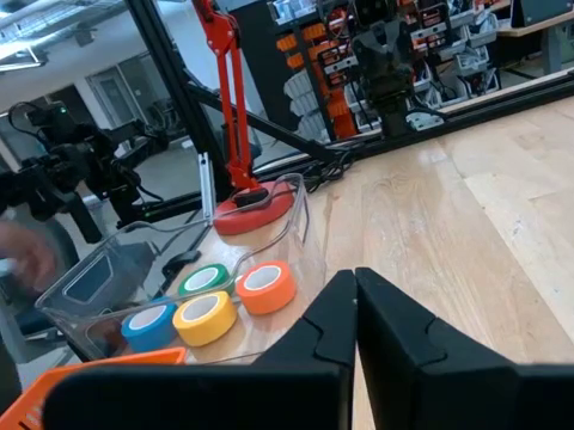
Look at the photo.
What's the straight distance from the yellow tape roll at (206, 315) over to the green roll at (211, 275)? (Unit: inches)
Close to 3.4 inches.
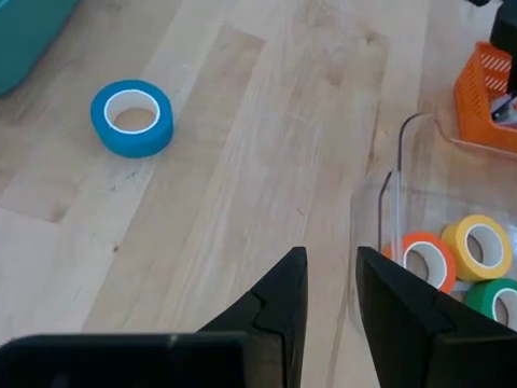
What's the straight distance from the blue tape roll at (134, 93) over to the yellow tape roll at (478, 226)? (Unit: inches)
Close to 13.2 inches.
